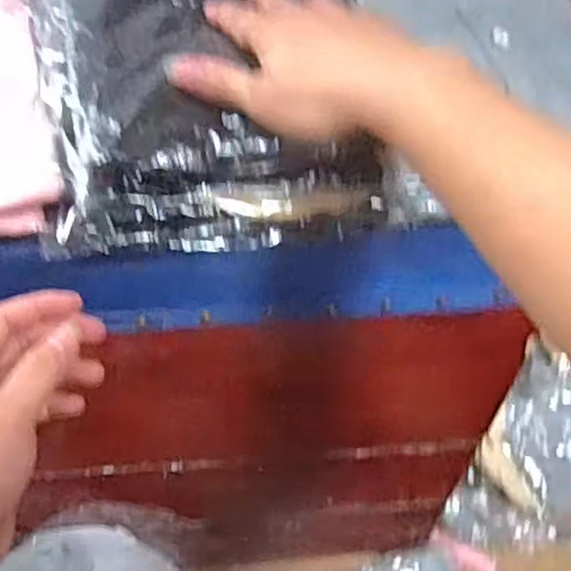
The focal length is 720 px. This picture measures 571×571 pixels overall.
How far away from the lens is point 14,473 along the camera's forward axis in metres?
0.308

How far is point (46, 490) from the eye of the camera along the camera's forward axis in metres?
0.694

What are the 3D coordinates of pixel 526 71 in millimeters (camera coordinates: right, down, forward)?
(169, -155, 591)

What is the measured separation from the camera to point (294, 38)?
17.14 inches

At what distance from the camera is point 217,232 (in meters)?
0.485

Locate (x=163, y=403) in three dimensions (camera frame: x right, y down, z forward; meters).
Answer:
(-0.123, 0.118, 0.697)

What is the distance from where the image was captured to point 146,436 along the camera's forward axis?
0.701 m

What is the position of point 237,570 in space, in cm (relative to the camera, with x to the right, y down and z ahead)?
(-6.3, 34.9, 85.8)

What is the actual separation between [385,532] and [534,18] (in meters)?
0.577

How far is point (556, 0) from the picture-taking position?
677 millimetres

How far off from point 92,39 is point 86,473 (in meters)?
0.425

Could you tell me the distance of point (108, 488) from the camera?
0.720 m

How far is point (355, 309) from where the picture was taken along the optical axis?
0.624m

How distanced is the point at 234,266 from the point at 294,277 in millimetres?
52

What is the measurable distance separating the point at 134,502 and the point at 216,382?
0.569 feet

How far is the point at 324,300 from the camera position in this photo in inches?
23.79
